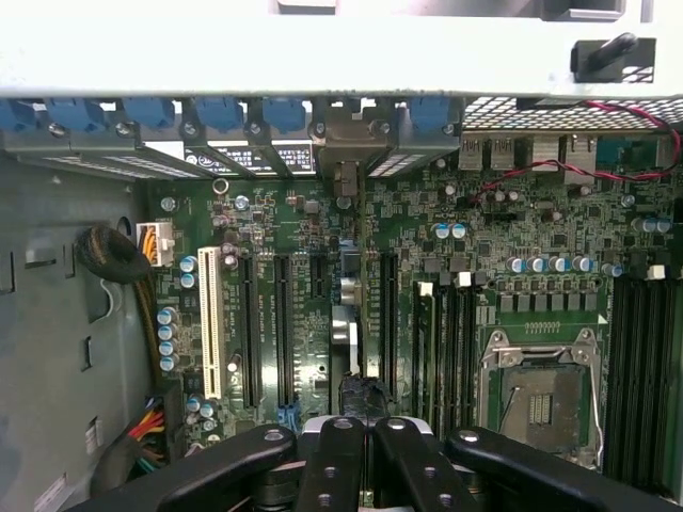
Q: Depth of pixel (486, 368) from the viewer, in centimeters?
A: 25.5 centimeters
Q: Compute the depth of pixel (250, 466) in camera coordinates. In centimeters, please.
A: 9.0 centimeters
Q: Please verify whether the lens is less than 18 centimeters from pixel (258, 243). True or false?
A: false
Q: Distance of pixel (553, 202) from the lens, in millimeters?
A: 248 millimeters
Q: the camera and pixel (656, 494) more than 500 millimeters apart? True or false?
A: false
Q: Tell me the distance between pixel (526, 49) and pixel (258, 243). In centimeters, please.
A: 17.9 centimeters
